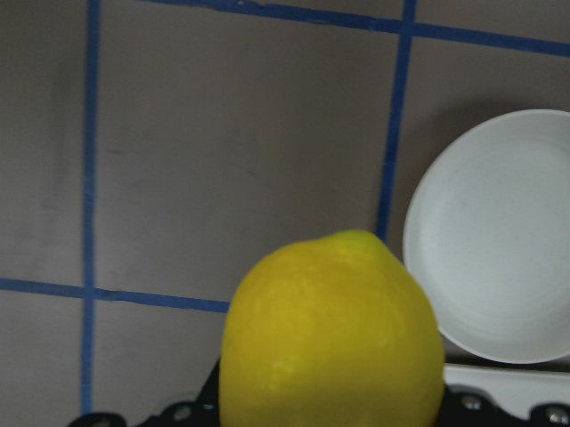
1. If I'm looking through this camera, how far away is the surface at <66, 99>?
0.321 metres.
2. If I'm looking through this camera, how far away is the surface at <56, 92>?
0.320 metres.
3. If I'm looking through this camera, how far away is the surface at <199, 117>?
0.325 metres.
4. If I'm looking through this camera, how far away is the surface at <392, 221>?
0.340 metres.
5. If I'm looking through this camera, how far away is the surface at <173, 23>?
0.313 metres.
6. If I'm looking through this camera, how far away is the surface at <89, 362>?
0.357 metres.
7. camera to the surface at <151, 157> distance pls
0.329 metres.
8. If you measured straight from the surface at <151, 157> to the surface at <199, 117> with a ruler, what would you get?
0.050 metres.
